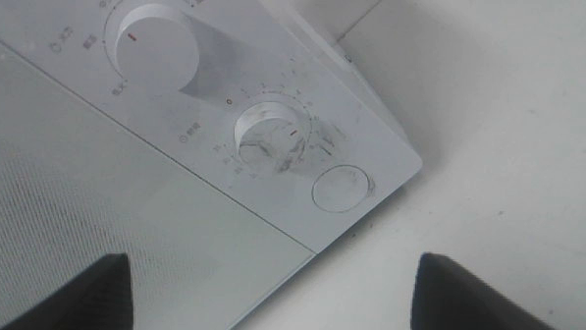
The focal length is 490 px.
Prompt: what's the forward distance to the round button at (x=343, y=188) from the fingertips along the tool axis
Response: 0.169 metres

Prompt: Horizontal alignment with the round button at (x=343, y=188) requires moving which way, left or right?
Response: right

